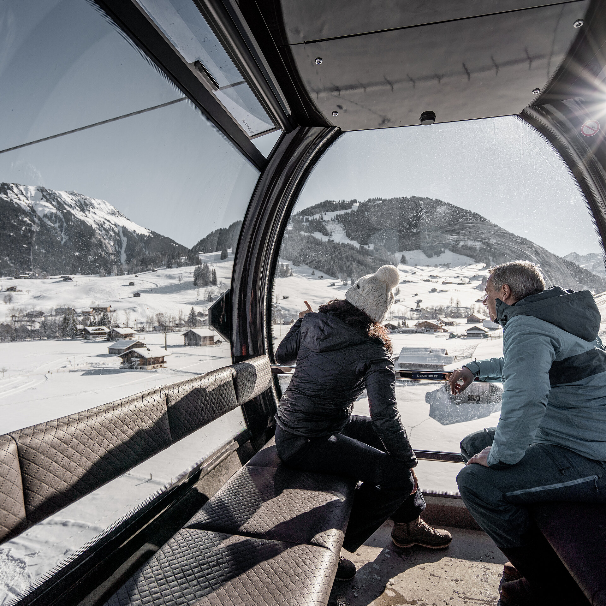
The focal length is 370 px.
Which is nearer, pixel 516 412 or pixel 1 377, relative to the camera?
pixel 1 377

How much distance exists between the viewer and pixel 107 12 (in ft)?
4.54

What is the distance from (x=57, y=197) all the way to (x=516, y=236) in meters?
2.74

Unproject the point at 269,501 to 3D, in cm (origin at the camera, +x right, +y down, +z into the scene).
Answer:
(-15, 87, 162)

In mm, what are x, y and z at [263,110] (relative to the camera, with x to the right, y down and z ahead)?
(-241, -1162, 2221)

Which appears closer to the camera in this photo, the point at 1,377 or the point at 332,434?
the point at 1,377

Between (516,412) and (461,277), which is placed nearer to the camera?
(516,412)

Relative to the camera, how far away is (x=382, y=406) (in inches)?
69.0

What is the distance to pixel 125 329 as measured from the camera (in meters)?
1.72

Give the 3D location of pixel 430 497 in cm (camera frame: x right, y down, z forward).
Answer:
(86, 132, 249)

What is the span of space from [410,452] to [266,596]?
3.33 feet

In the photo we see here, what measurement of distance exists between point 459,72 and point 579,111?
879mm

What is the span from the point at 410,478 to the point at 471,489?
0.36 meters

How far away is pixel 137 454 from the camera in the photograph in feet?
4.91

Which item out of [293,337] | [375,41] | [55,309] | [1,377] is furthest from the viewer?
[293,337]

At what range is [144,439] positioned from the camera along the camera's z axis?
1538 millimetres

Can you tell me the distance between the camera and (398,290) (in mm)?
2957

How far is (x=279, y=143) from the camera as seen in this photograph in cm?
282

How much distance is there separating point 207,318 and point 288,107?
1516 mm

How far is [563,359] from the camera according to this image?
157 cm

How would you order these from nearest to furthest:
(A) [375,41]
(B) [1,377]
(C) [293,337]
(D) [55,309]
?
1. (B) [1,377]
2. (D) [55,309]
3. (A) [375,41]
4. (C) [293,337]

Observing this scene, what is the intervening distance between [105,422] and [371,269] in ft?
7.41

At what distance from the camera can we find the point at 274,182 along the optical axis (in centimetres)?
297
